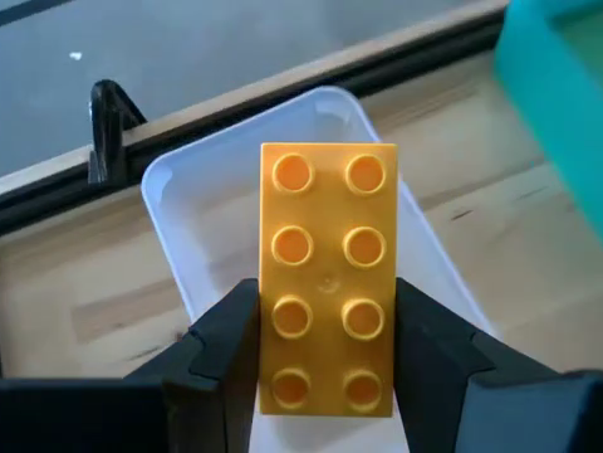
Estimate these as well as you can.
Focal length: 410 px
sensor-to-yellow studded block located at column 329, row 214 distance: 0.09 metres
grip width for the yellow studded block located at column 329, row 214: 0.03 metres
longest side of the yellow studded block located at column 329, row 214: 0.06 metres
